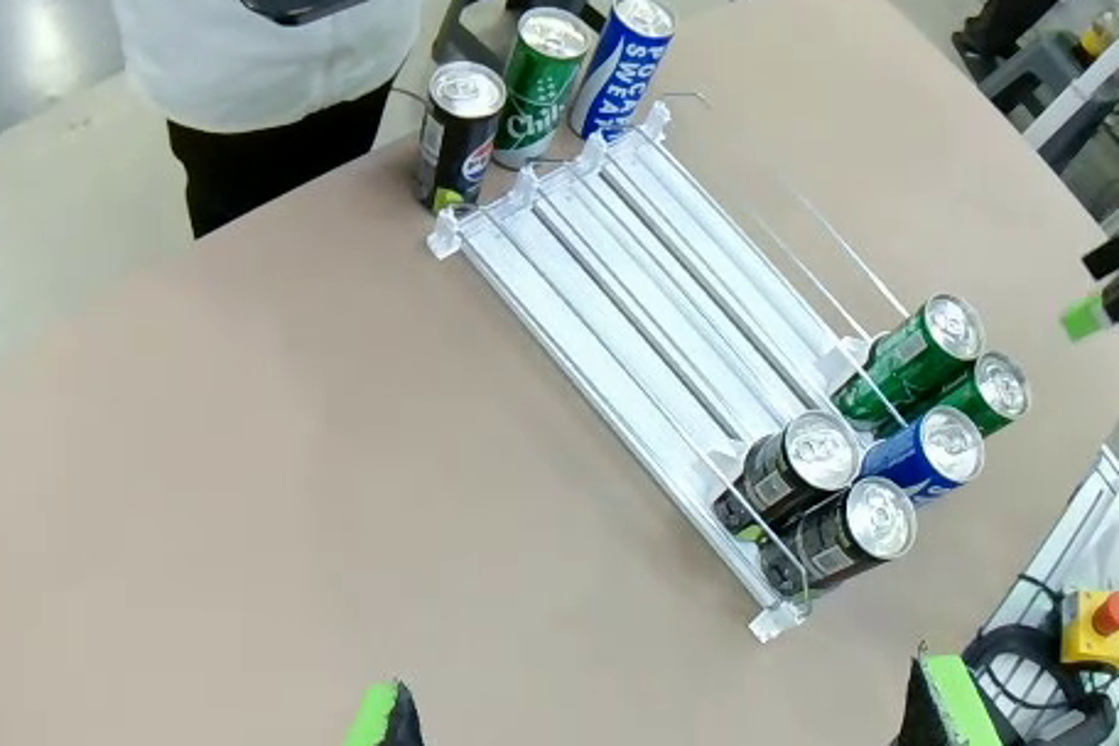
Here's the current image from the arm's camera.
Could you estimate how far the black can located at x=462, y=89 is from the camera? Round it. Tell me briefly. Around 56 centimeters.
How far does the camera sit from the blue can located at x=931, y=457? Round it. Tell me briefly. 53 centimeters.
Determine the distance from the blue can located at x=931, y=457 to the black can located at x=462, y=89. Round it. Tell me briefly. 39 centimeters or so.
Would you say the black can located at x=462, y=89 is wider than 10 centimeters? Nope
